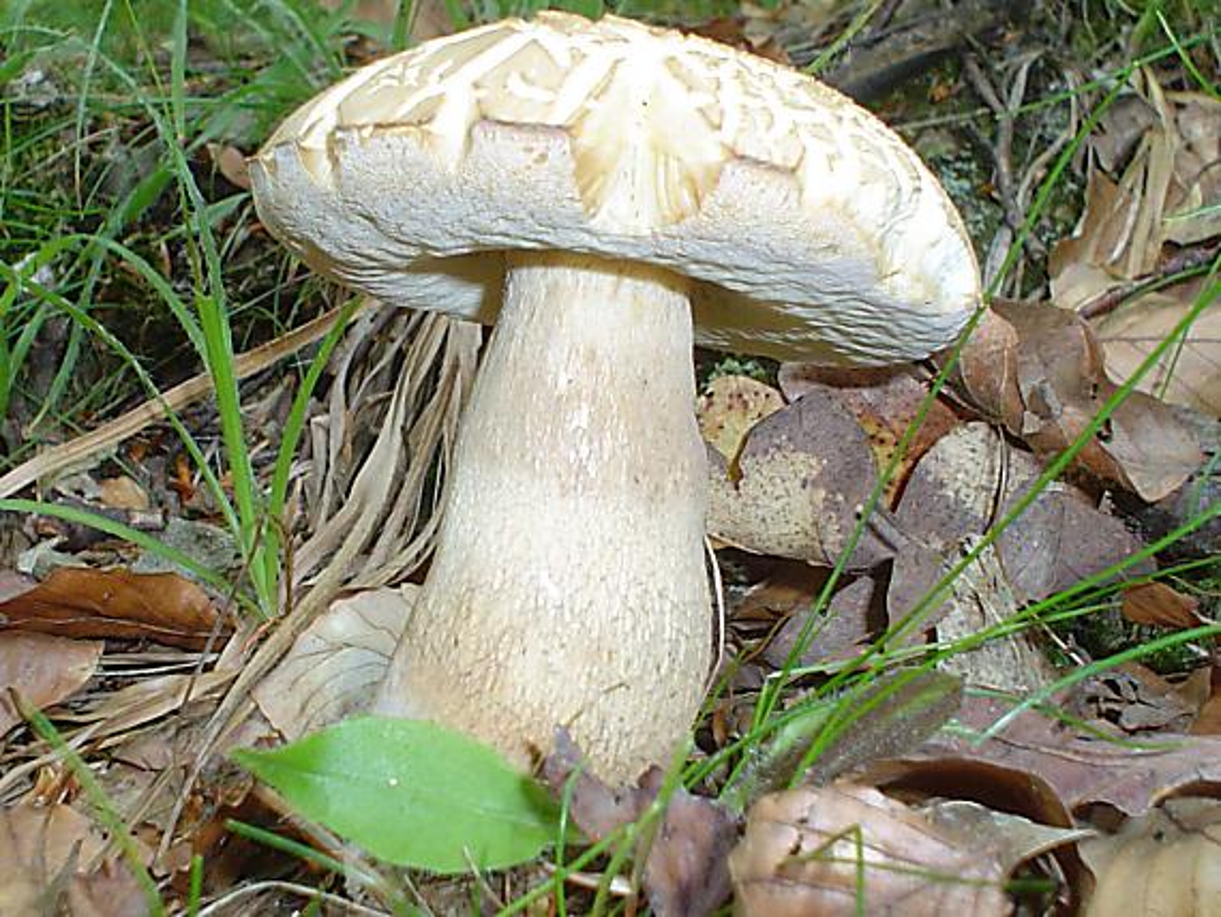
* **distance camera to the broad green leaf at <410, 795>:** 0.288 meters
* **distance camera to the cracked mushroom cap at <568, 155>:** 0.286 meters
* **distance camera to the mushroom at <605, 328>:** 0.338 meters
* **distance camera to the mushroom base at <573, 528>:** 0.335 meters
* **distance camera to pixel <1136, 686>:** 0.361 meters
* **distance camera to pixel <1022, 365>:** 0.418 meters
